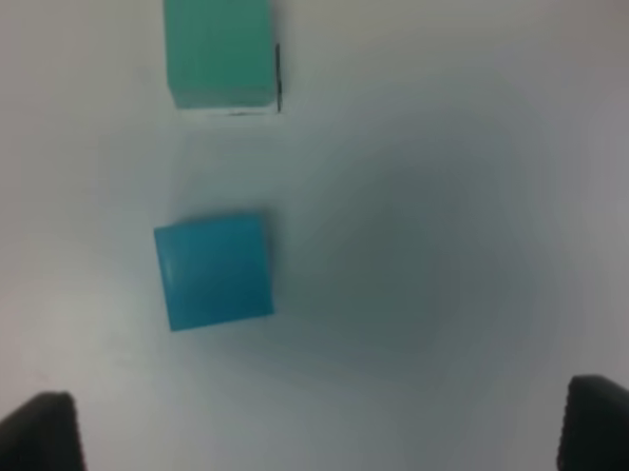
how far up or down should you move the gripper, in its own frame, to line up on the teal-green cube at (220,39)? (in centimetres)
In the gripper frame, the teal-green cube at (220,39)'s up/down displacement from the approach line is 5.4 centimetres up.
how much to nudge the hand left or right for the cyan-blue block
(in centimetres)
In the left-right direction, the cyan-blue block is displaced from the claw by 2.9 centimetres to the left.
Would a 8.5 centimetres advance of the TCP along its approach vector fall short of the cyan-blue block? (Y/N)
Y
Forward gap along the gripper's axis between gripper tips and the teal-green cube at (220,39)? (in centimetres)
Ignoring sideways offset, the teal-green cube at (220,39) is ahead of the fingertips along the tool axis by 16.3 centimetres.
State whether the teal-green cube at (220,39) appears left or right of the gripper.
Relative to the end effector, the teal-green cube at (220,39) falls on the left.
